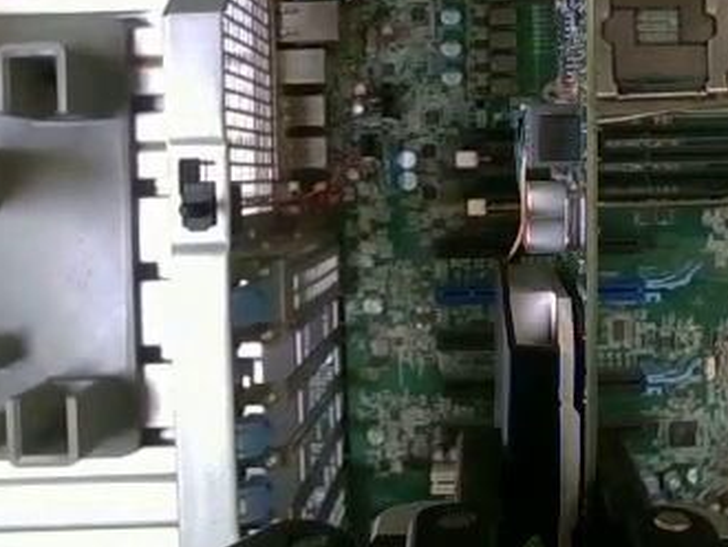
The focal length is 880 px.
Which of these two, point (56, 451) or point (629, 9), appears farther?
point (56, 451)

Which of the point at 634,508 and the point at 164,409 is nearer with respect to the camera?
the point at 634,508

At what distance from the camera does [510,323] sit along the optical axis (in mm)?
149

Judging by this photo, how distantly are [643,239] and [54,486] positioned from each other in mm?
300

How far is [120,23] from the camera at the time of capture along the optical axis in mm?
413

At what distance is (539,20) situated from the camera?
1.210ft

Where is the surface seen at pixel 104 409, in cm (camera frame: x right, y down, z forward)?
(-11.5, 6.0, 41.7)

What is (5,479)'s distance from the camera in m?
0.449

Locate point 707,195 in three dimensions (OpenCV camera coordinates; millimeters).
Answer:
(151, -34, 367)

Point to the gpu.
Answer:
(550,223)

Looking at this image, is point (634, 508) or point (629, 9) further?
point (629, 9)

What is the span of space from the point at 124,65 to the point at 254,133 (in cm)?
12.2

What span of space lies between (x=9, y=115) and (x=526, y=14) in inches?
8.87

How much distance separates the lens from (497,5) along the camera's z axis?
1.204 feet

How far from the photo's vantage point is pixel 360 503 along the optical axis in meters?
0.402

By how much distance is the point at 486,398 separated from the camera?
1.271 ft

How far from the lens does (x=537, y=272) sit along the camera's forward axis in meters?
0.154

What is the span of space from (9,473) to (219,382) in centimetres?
24.3
